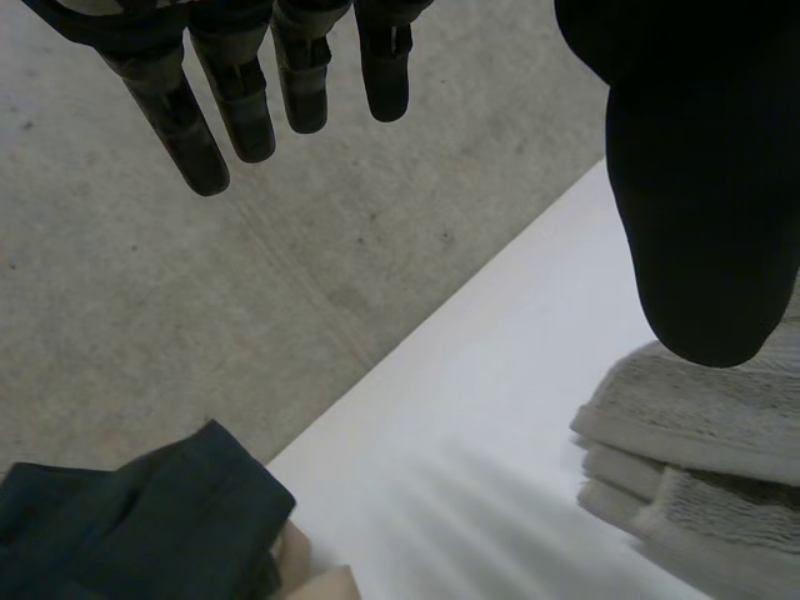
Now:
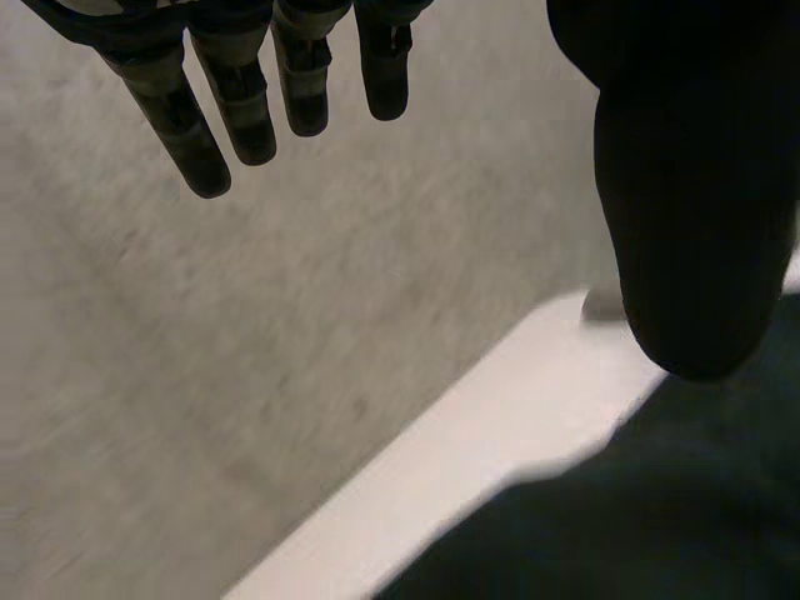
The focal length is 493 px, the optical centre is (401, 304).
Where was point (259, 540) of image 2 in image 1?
[365, 355]
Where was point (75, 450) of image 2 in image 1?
[205, 279]
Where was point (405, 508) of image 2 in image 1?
[494, 317]
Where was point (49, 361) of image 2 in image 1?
[171, 204]
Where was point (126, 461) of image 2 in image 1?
[247, 288]
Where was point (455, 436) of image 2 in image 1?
[541, 257]
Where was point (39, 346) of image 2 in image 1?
[161, 191]
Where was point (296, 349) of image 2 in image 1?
[383, 185]
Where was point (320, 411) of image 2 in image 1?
[410, 244]
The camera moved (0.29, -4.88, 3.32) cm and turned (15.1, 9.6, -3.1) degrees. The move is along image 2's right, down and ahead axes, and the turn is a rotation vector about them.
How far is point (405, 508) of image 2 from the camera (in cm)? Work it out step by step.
Match in image 1: (494, 317)
Lens distortion: small
Corrected for the turn = (494, 317) rotated by (-15.1, -9.6, 3.1) degrees = (408, 453)
Shift in y = 453 - 508 = -55 px
Pixels from centre = 453 - 304 = 149 px
Depth = (focal length * move down - pixels from centre * move ahead) / shift = (493 * (-4.88) - 149 * 3.32) / (-55) = (-2405.84 - 494.68) / (-55) = -2900.52 / (-55) = 52.7 cm
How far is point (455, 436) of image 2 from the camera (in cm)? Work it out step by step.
Match in image 1: (541, 257)
Lens distortion: small
Corrected for the turn = (541, 257) rotated by (-15.1, -9.6, 3.1) degrees = (454, 393)
Shift in y = 393 - 436 = -43 px
Pixels from centre = 393 - 304 = 89 px
Depth = (focal length * move down - pixels from centre * move ahead) / shift = (493 * (-4.88) - 89 * 3.32) / (-43) = (-2405.84 - 295.48) / (-43) = -2701.32 / (-43) = 62.8 cm
